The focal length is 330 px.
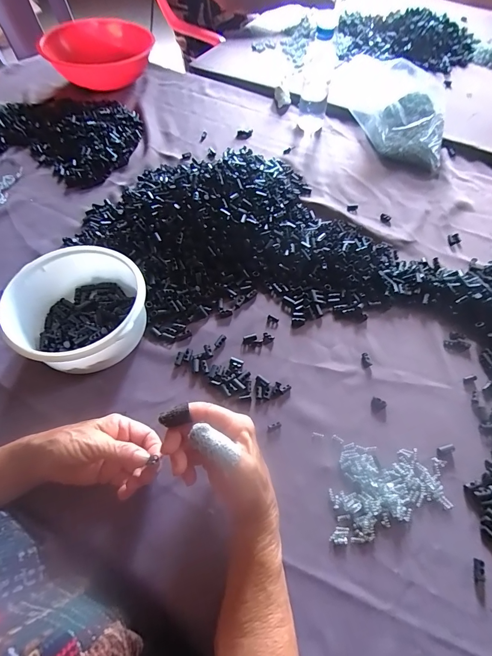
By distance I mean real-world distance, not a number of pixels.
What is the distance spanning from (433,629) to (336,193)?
2.061ft

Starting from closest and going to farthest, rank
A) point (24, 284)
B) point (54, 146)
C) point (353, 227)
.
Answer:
point (24, 284) < point (353, 227) < point (54, 146)

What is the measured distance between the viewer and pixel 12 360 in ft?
1.420

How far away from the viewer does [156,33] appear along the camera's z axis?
103.8cm

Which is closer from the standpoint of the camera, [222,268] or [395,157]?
[222,268]

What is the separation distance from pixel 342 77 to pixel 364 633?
0.870m

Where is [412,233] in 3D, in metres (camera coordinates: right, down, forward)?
(0.287, -0.163, 0.574)

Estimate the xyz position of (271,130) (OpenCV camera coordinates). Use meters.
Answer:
(0.056, -0.436, 0.733)

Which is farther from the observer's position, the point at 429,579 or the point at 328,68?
the point at 328,68

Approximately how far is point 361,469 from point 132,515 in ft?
0.846

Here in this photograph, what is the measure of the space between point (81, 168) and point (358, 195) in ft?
1.687

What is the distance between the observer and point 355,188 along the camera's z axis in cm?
63.3

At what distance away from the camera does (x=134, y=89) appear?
2.593 ft

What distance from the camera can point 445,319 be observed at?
18.96 inches

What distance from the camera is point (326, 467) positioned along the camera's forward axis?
383mm

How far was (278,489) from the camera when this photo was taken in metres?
0.366

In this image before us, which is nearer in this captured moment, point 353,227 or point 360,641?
point 360,641

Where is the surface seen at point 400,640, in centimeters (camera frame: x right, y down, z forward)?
(14.3, 29.0, 30.9)

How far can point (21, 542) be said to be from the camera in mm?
291

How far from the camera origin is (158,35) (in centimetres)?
102.8

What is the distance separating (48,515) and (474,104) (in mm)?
1098

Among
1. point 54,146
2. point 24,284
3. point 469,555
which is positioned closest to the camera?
point 469,555

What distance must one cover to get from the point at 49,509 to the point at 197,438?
0.200m
